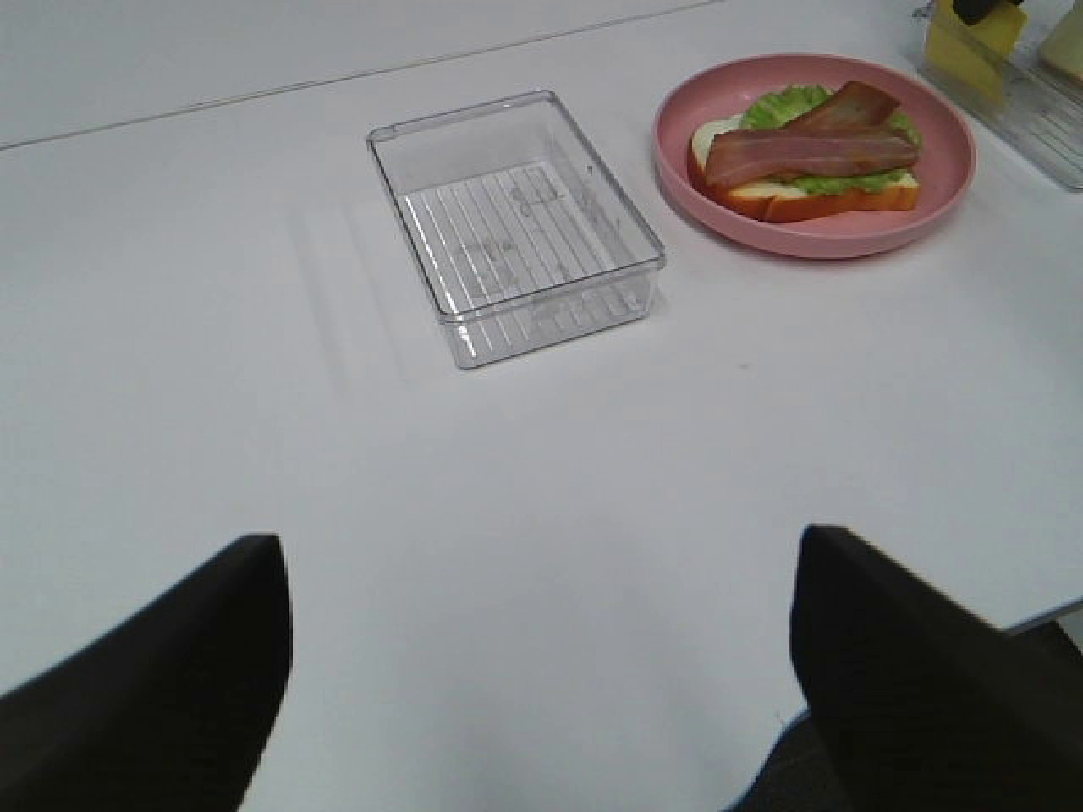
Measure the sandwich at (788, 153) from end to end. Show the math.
Physical size: about 14.9 cm
Endpoints: (687, 163), (919, 141)
Size in pixels = sqrt((919 - 687)^2 + (163 - 141)^2) = 233 px
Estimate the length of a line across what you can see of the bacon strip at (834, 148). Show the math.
Physical size: about 13.1 cm
Endpoints: (708, 160), (909, 141)
Size in pixels = sqrt((909 - 708)^2 + (160 - 141)^2) = 202 px
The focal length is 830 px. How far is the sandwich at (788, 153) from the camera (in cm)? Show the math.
Distance from the camera = focal length * physical size / size in pixels = 830 * 14.9 / 233 = 53.1 cm
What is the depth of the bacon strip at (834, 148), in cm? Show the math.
Distance from the camera = focal length * physical size / size in pixels = 830 * 13.1 / 202 = 53.8 cm
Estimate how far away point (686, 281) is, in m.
0.520
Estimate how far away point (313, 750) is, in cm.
34.3
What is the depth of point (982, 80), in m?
0.610
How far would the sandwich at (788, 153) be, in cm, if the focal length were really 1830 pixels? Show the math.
Distance from the camera = focal length * physical size / size in pixels = 1830 * 14.9 / 233 = 117.0 cm
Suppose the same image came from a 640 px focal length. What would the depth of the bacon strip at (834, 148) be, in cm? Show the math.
Distance from the camera = focal length * physical size / size in pixels = 640 * 13.1 / 202 = 41.5 cm
